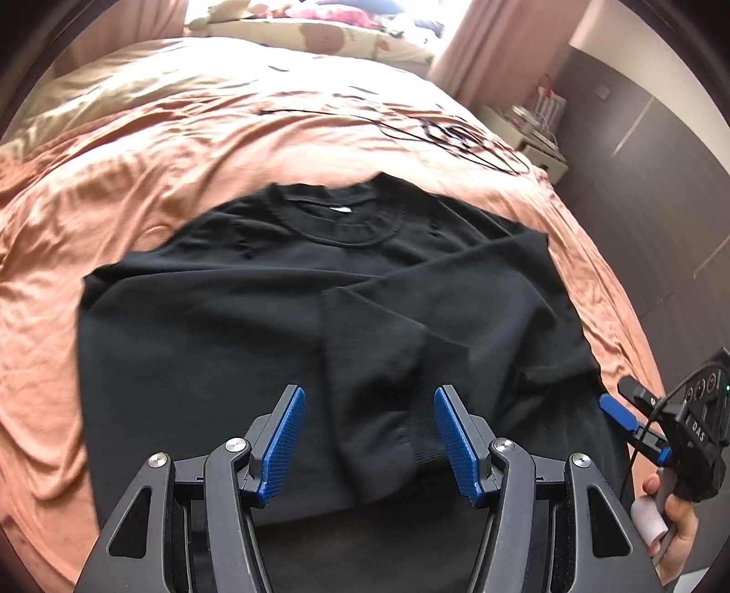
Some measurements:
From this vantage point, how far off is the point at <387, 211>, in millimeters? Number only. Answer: 312
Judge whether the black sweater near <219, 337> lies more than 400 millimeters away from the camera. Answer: No.
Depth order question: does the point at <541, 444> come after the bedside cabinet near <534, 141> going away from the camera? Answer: No.
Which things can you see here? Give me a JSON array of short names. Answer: ["black long-sleeved top", "bed", "orange-pink bedding", "black cable", "bedside cabinet", "curtains", "gripper jaws with blue pads", "second hand-held gripper", "hand"]
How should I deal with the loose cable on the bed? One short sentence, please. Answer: Gather it into loose coils without bending it sharply.
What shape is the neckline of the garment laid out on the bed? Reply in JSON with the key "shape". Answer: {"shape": "round"}
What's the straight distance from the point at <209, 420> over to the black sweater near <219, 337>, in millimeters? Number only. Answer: 64
